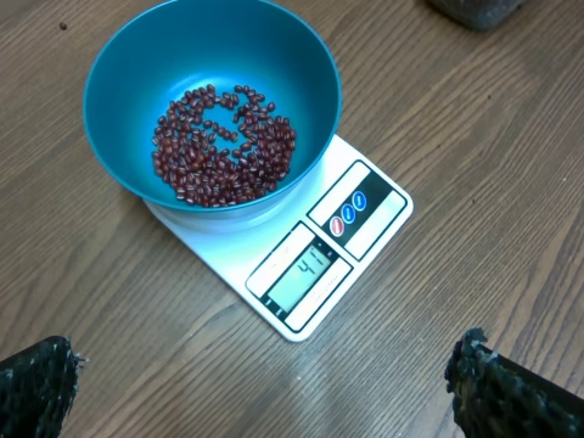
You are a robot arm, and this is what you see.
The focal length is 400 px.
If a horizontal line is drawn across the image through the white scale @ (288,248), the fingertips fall below it.
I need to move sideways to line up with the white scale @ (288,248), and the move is 16 millimeters right.
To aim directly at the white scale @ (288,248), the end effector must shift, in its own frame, down.
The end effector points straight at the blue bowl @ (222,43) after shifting 37 millimeters left and 61 millimeters up.
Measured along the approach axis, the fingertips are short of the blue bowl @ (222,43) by 272 millimeters.
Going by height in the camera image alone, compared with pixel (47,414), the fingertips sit higher.
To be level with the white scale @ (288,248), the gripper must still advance 192 millimeters.
